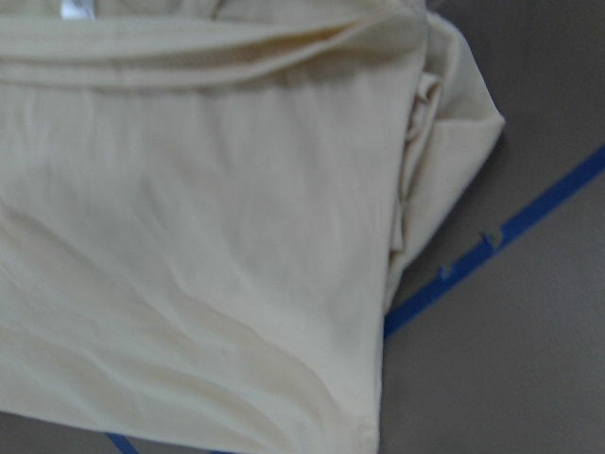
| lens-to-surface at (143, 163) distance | 0.248 m |
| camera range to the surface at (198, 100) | 0.241 m |
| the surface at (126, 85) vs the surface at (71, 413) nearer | the surface at (126, 85) |
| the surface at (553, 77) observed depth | 0.217 m |
